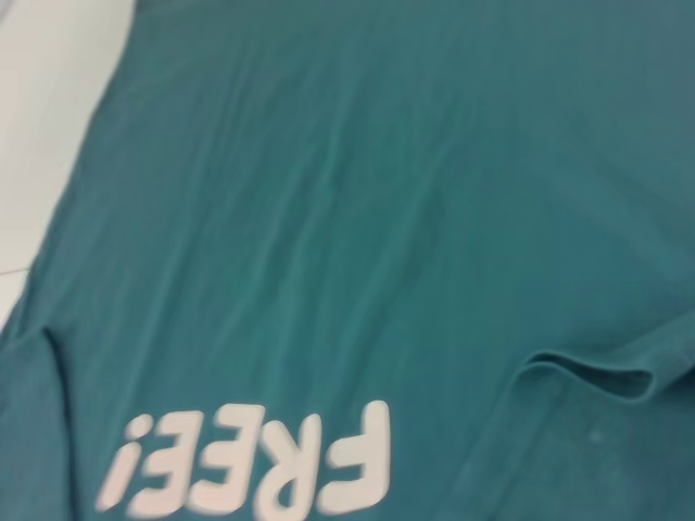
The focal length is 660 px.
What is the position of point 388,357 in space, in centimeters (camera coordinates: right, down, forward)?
(1.7, 4.6, 31.8)

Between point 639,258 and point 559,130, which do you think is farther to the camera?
point 559,130

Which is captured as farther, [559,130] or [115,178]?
[115,178]

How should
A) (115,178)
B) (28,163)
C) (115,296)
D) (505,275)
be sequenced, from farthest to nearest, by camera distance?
1. (28,163)
2. (115,178)
3. (115,296)
4. (505,275)

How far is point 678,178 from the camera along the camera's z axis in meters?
0.290

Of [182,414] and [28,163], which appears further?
[28,163]

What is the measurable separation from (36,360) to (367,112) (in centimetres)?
28.4

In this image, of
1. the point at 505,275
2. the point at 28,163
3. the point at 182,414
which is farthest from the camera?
the point at 28,163

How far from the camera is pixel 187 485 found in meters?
0.339

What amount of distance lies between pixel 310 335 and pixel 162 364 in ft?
0.344

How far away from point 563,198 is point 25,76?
68.2 cm

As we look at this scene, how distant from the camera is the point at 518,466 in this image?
0.854 ft

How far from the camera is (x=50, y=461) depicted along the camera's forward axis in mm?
399

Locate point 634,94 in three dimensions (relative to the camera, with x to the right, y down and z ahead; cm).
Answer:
(13.8, -8.2, 32.5)

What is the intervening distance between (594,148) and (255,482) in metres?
0.230

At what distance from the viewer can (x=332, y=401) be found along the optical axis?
0.321m

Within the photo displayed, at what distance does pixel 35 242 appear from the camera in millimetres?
554

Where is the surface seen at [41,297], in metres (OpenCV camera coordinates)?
(-0.234, 0.026, 0.500)

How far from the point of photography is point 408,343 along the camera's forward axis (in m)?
0.316

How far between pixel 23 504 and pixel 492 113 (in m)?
0.354

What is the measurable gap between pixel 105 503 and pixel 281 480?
11.5 centimetres

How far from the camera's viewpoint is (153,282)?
0.442 metres

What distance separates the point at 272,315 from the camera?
1.221 ft
